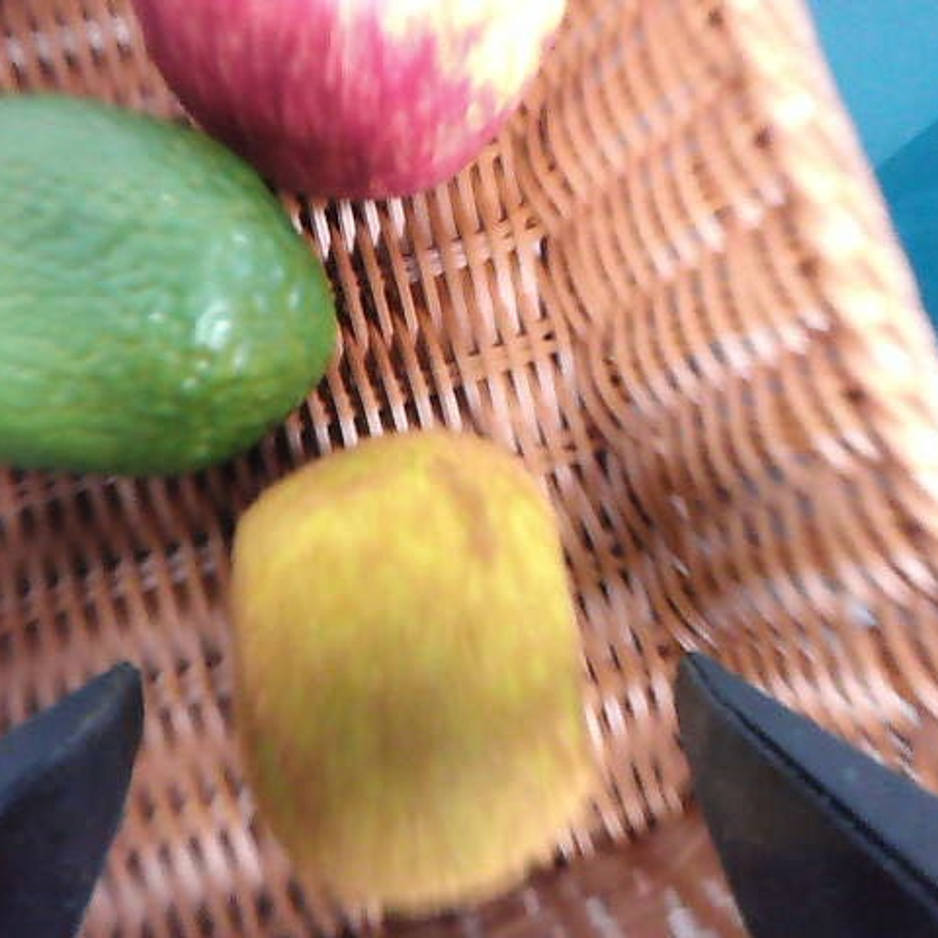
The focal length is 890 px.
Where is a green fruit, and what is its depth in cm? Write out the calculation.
Location: (57, 284)
Edge pixels: (48, 469), (72, 99)
Size in the image = √((72 - 48)² + (469 - 99)²) = 371 px
Real size ≈ 5.5 cm
Depth = focal length × real size / size in the image = 890 × 5.5 / 371 = 13.2 cm
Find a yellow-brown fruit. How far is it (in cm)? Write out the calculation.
Location: (409, 675)
Edge pixels: (235, 710), (580, 636)
Size in the image = √((580 - 235)² + (710 - 636)²) = 353 px
Real size ≈ 5.3 cm
Depth = focal length × real size / size in the image = 890 × 5.3 / 353 = 13.4 cm
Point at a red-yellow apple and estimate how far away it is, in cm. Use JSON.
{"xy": [342, 81], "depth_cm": 12.8}
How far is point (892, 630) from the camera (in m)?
0.134
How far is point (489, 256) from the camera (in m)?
0.183
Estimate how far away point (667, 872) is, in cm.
15.6
